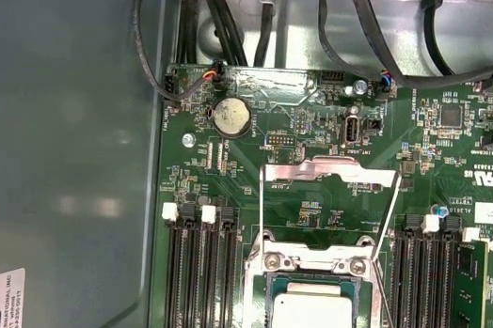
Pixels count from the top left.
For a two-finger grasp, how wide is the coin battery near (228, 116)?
0.021 m
